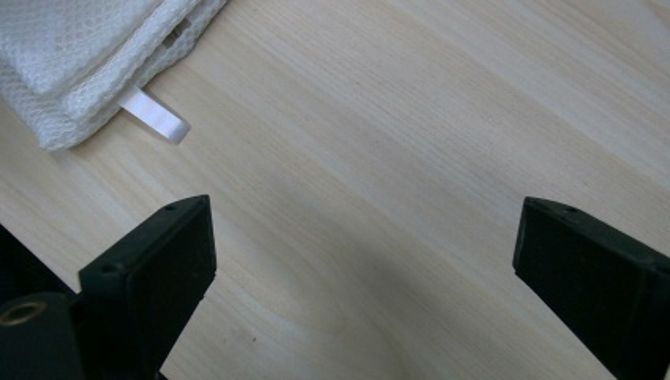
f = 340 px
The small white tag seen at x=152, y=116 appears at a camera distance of 0.154m.
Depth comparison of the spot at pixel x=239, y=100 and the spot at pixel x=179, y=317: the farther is the spot at pixel x=239, y=100.
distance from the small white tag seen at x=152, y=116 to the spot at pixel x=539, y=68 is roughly 0.174m
